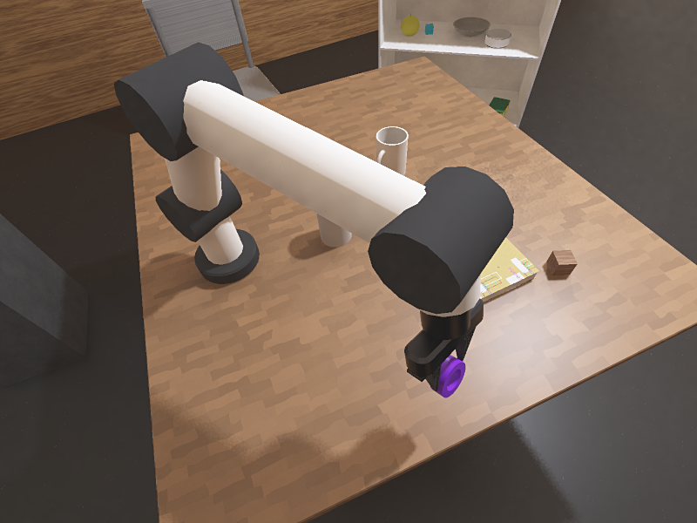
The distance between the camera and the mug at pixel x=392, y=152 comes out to 878 mm.
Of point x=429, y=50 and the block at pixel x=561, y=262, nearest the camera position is the block at pixel x=561, y=262.
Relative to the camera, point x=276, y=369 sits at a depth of 655 mm.
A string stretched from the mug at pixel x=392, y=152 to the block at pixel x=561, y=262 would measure 434 mm.
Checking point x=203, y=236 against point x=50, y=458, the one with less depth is point x=203, y=236.
